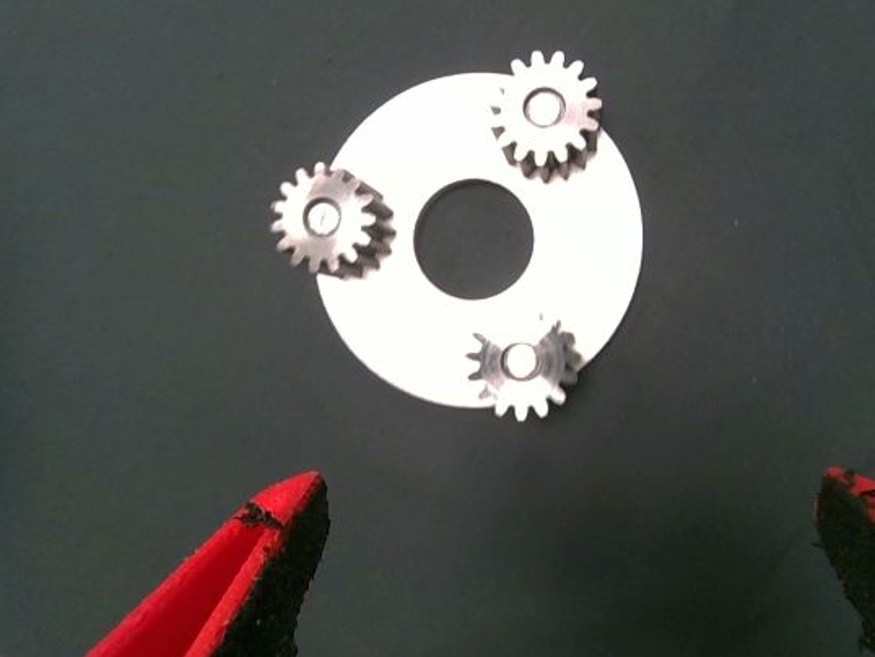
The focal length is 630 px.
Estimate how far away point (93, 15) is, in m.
0.274
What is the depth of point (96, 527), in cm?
27.3
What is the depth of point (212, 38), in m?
0.268
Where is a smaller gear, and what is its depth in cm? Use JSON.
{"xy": [521, 371], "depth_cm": 24.7}
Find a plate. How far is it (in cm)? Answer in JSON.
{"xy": [599, 291], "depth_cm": 24.4}
